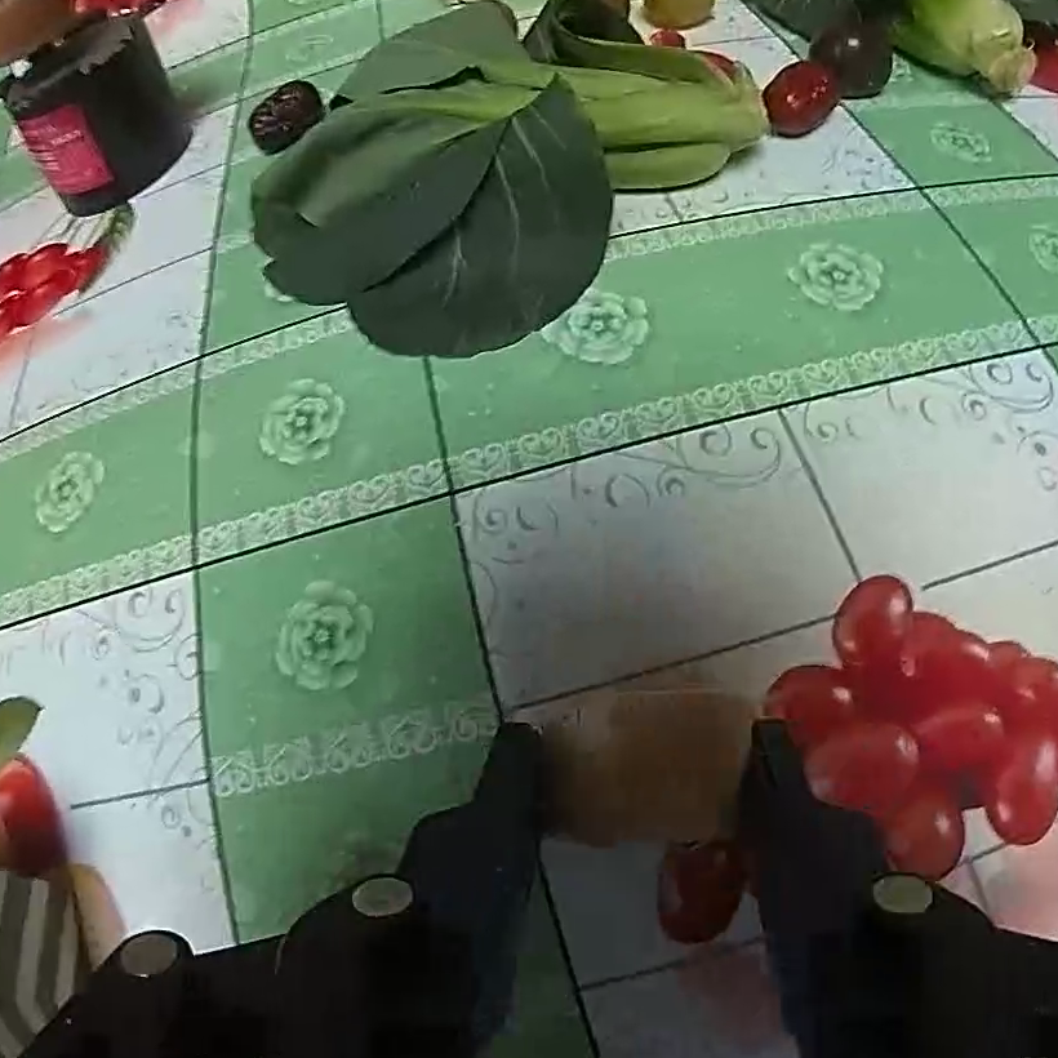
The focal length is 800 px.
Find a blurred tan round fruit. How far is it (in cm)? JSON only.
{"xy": [639, 772], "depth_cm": 10.8}
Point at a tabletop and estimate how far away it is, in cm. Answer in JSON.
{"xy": [936, 314], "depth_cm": 17.1}
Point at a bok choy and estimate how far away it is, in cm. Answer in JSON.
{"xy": [960, 23], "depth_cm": 20.0}
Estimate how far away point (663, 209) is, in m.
0.190
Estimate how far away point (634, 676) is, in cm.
13.5
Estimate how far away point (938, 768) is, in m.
0.125
